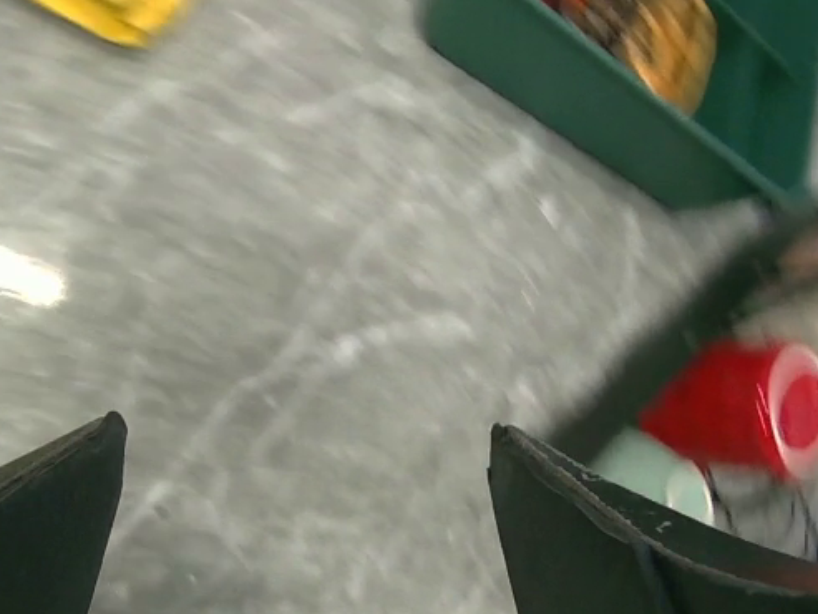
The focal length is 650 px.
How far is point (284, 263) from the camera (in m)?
0.357
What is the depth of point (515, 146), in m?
0.438
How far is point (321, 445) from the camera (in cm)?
36.4
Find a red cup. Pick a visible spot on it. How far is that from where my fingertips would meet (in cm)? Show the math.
Where the fingertips would meet: pixel (305, 436), depth ≈ 14.9 cm
Red cup: pixel (752, 405), depth ≈ 38.1 cm
Ahead = object depth - fingertip depth = 38.1 - 14.9 = 23.2 cm
Right of the fingertips ≈ 25.6 cm
Down from the fingertips ≈ 1.0 cm
Total distance = sqrt(ahead^2 + right^2 + down^2) = sqrt(23.2^2 + 25.6^2 + 1.0^2) = 34.6 cm
